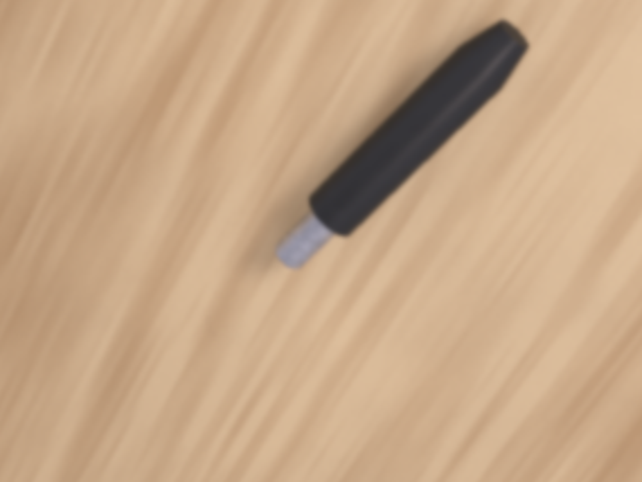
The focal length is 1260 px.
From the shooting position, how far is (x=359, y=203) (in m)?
0.189

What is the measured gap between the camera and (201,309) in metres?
0.213

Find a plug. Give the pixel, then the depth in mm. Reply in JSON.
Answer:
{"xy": [406, 140], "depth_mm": 183}

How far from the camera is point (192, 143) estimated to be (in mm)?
197

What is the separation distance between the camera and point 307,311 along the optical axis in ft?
0.692

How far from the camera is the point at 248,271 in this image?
208 millimetres
